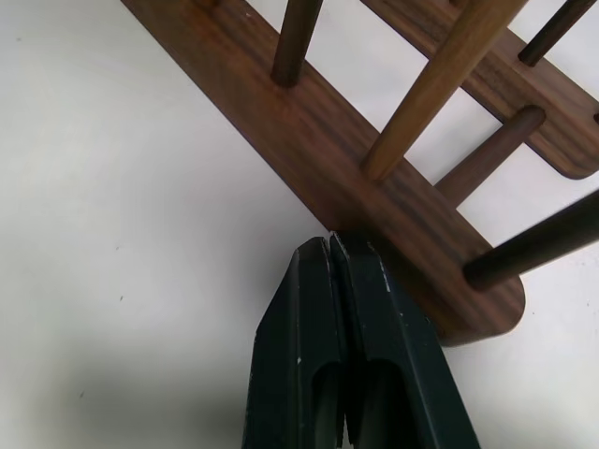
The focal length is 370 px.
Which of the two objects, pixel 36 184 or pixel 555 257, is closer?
pixel 555 257

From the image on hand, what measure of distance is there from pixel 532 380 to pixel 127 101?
148mm

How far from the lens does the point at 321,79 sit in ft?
0.385

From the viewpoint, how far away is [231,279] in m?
0.101

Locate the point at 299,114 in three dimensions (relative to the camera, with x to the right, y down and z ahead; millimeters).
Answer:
(1, -32, 110)

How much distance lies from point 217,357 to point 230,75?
82 millimetres

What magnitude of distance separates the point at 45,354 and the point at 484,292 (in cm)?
10.6

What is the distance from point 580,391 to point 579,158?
0.095m

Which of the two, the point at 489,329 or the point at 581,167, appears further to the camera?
the point at 581,167

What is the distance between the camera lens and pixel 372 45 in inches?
6.23

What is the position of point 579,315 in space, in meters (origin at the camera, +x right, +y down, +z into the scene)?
(0.091, 0.030, 0.117)

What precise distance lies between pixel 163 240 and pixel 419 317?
70 mm

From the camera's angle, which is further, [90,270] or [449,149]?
[449,149]

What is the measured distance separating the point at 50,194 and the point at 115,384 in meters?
0.054

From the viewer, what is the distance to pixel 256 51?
116 mm

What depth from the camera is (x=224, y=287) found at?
100 millimetres

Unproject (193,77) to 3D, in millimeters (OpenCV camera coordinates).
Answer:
(-35, -50, 126)

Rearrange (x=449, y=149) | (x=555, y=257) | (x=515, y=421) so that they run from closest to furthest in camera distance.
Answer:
(x=555, y=257) → (x=515, y=421) → (x=449, y=149)

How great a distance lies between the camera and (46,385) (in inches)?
3.18

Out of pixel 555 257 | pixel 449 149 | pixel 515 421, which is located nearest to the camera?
pixel 555 257

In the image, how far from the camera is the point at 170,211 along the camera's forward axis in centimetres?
10.6

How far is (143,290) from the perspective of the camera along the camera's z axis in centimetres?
9.5

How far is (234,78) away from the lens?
11.2 centimetres
